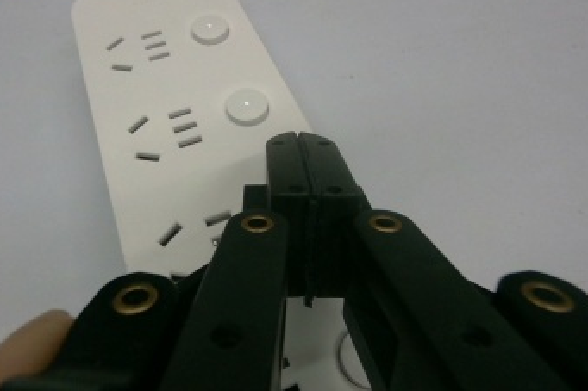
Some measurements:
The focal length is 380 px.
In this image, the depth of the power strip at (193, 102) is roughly 136 mm.
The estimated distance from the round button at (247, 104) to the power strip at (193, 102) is 20 mm.
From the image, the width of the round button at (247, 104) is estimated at 15 mm.
